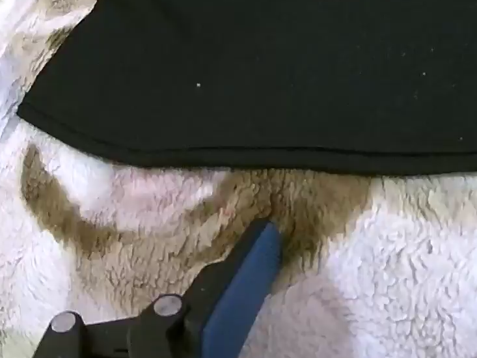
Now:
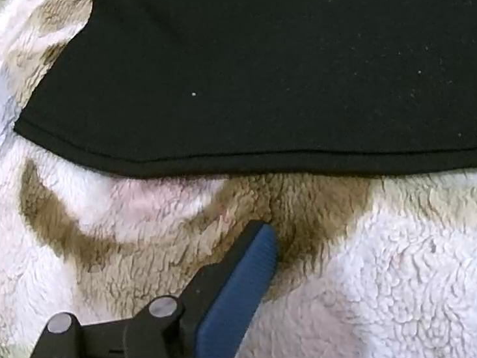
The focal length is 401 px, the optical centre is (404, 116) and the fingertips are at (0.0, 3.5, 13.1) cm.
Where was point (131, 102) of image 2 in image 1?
[137, 90]
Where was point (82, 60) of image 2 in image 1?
[88, 46]
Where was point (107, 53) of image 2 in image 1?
[113, 40]
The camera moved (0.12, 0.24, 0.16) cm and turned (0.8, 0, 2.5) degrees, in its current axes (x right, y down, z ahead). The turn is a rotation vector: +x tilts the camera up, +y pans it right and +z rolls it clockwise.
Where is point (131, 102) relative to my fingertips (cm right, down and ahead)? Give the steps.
Same point in image 1: (137, 90)
Lens distortion: too large to triangulate
Depth ≈ 14.7 cm
Right of the camera ≈ -12.1 cm
Down from the camera ≈ -0.6 cm
From the fingertips = (right, down, depth) − fingertips = (-12.1, -0.6, 14.7) − (0.0, 3.5, 13.1) = (-12.1, -4.1, 1.6) cm
Would closing now pinch that exact spot? no
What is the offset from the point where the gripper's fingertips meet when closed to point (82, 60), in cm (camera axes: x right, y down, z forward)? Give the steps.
Same point in image 1: (88, 46)
Lens distortion: too large to triangulate
Depth ≈ 15.6 cm
Right of the camera ≈ -16.6 cm
Down from the camera ≈ -2.9 cm
From the fingertips = (right, down, depth) − fingertips = (-16.6, -2.9, 15.6) − (0.0, 3.5, 13.1) = (-16.6, -6.4, 2.5) cm
Would closing now pinch that exact spot? no
